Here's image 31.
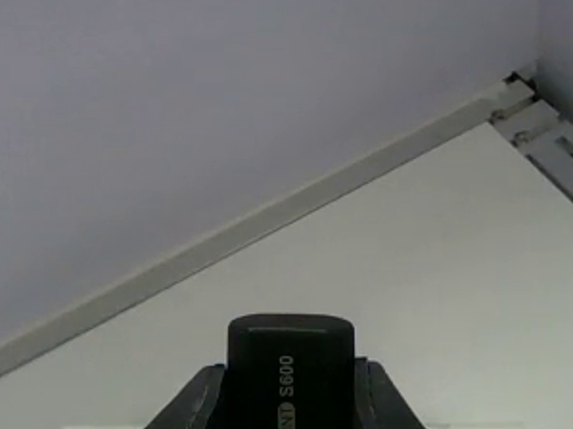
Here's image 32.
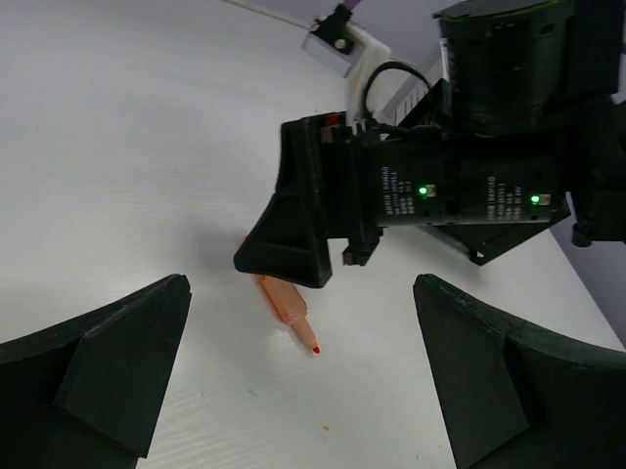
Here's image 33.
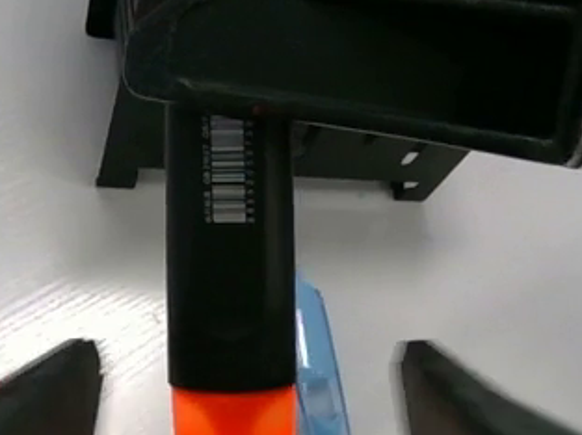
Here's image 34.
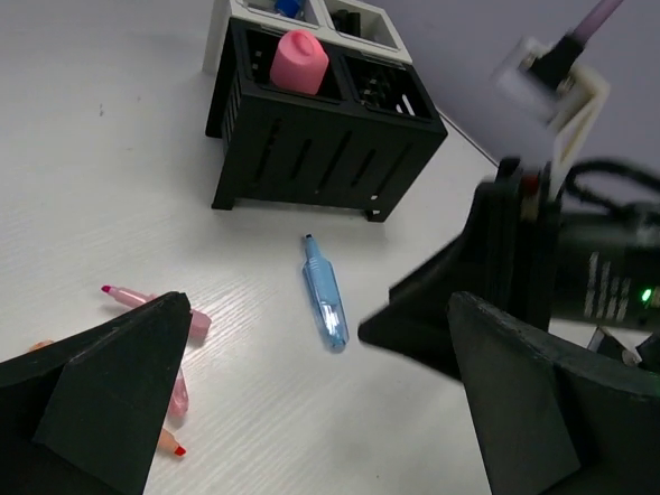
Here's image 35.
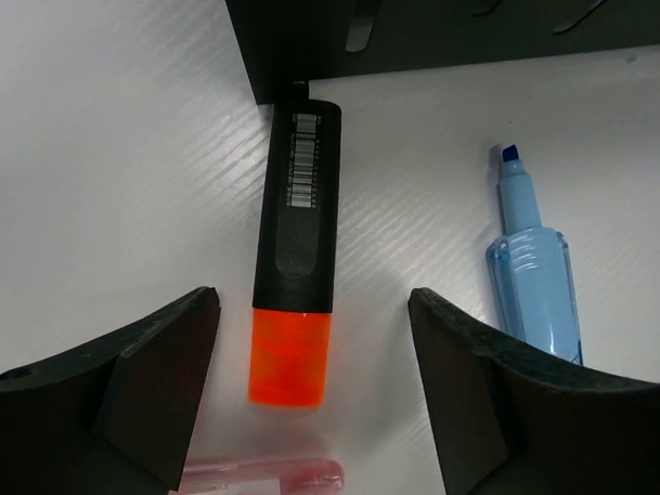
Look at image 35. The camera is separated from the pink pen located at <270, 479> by 15.3 centimetres.
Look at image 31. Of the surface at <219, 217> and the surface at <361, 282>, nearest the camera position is the surface at <361, 282>.
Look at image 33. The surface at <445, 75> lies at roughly 13.4 centimetres from the camera.
